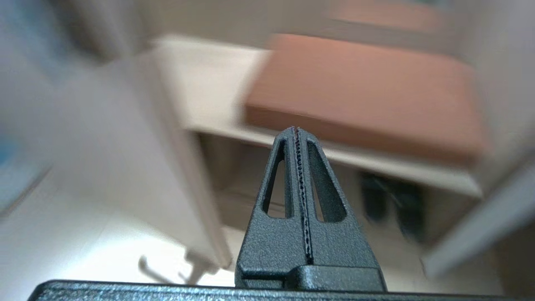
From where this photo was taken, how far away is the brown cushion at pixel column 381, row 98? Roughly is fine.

80 cm

